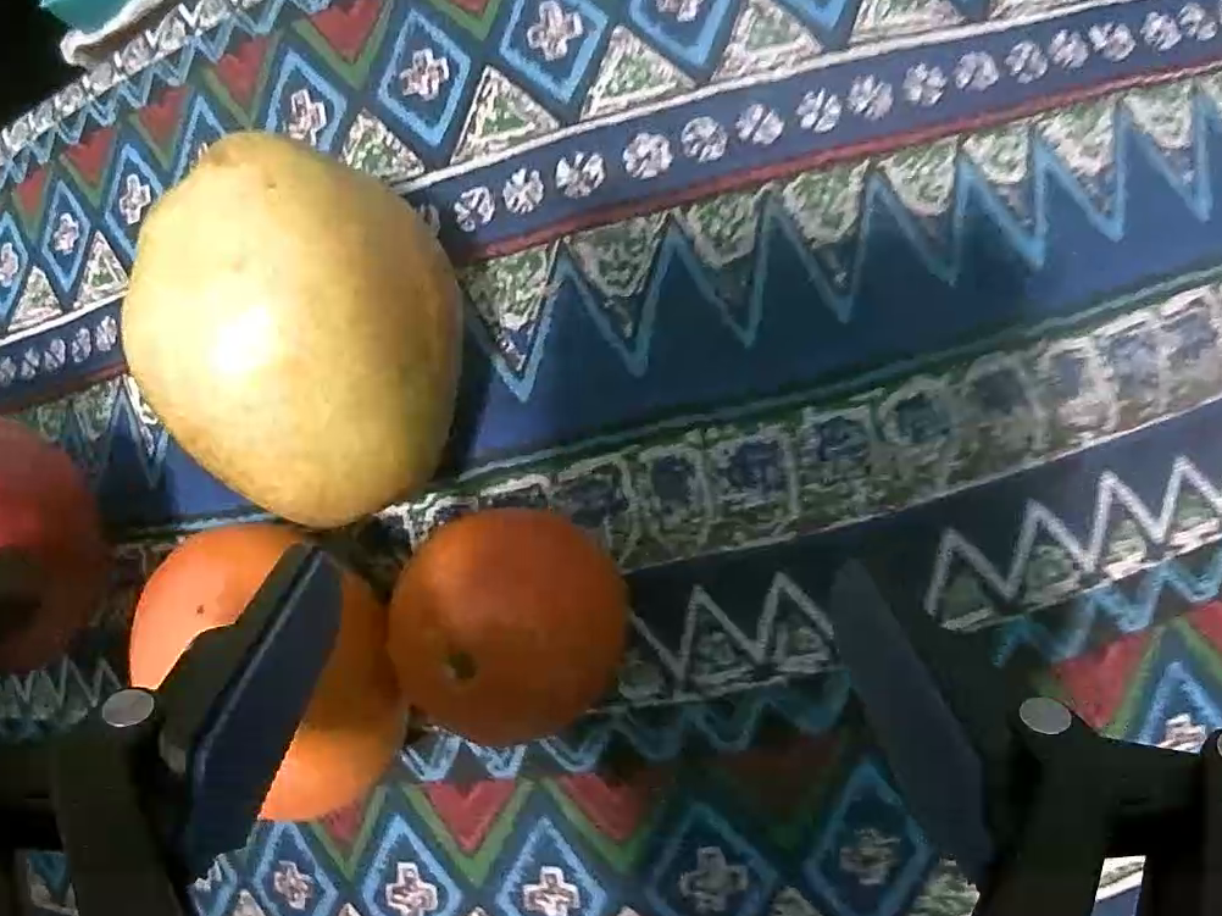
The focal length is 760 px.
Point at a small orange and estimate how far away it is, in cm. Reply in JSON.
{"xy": [509, 608], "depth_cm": 12.2}
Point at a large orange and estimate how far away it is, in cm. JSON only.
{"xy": [346, 739], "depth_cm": 12.2}
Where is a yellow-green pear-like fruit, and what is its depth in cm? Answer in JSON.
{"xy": [293, 305], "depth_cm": 12.4}
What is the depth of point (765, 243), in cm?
16.4
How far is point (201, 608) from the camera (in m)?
0.123
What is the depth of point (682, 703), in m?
0.146
